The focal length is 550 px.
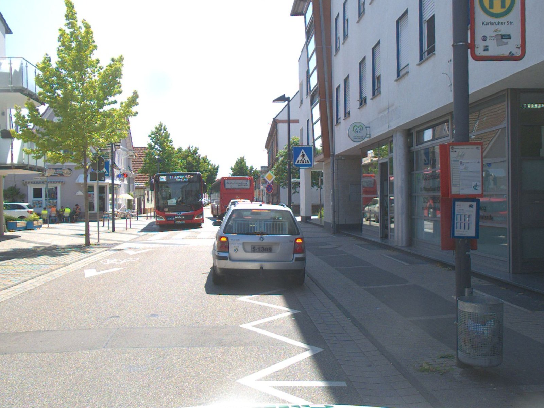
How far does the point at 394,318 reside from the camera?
7187mm

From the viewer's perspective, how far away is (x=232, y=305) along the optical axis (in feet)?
26.6

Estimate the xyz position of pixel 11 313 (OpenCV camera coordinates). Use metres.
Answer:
(-3.76, 1.50, 7.85)

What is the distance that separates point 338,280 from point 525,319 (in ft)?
14.0

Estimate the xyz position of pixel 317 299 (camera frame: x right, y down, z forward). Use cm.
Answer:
(73, 144, 873)

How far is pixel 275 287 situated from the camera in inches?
387

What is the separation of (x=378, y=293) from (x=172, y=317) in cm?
349

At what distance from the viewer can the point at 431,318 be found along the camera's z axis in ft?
23.1

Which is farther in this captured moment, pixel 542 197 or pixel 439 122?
pixel 439 122

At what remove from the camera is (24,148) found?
21.9 metres

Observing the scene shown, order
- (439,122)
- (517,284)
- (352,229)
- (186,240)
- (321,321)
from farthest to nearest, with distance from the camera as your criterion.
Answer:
(352,229) > (186,240) > (439,122) > (517,284) > (321,321)

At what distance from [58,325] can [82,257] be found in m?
9.32

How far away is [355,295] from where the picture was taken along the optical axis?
894 centimetres

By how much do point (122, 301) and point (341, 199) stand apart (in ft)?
52.2

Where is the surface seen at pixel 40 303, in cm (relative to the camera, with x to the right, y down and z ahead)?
(-362, 149, 855)

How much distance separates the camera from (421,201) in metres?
14.8

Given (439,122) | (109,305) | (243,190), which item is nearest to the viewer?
(109,305)

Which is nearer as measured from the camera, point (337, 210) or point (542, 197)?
point (542, 197)

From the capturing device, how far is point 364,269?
39.2ft

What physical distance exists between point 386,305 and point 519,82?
420 cm

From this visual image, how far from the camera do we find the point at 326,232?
2290 cm

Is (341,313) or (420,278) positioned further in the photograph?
(420,278)

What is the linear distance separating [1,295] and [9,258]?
22.4 ft
